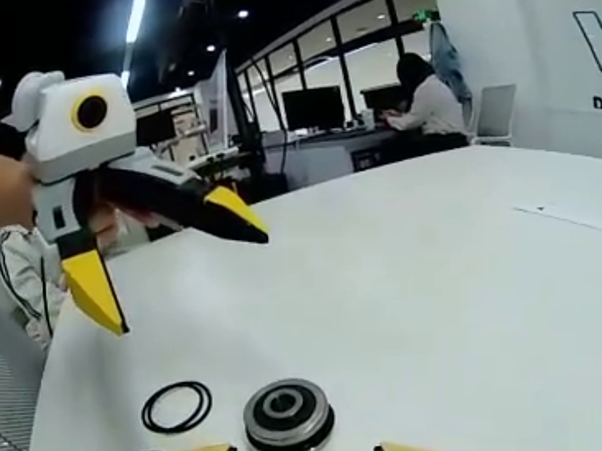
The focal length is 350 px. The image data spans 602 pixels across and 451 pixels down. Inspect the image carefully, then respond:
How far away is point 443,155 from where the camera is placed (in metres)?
0.92

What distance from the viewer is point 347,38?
3.87 metres

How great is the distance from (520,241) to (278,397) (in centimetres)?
29.6

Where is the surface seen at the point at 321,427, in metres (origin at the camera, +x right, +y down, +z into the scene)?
(0.010, 0.092, 0.141)

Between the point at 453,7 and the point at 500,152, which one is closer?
the point at 500,152

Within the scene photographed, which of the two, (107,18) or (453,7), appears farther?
(107,18)

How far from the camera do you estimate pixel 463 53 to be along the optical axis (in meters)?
2.12

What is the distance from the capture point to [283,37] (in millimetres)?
4390

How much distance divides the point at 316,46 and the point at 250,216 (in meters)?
4.73

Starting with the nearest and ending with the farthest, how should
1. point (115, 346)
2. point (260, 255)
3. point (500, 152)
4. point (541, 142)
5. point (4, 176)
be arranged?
point (4, 176) → point (115, 346) → point (260, 255) → point (500, 152) → point (541, 142)

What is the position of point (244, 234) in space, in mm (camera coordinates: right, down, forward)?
(-36, 5, 218)

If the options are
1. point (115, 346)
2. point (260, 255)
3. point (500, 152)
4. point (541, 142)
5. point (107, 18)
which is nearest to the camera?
point (115, 346)

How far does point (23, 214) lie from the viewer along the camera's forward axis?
21.8 centimetres

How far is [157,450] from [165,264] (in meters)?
0.35

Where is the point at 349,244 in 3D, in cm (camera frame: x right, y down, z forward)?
(5.5, 2.1, 39.5)

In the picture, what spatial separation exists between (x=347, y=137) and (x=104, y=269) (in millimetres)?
2199

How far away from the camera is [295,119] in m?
2.76

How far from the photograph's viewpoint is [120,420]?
0.18 m

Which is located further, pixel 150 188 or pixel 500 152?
pixel 500 152

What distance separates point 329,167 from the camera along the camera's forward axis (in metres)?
2.32

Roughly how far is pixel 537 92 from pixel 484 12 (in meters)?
0.68

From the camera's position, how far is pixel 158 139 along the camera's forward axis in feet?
11.19

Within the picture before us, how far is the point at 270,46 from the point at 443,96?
11.397 feet
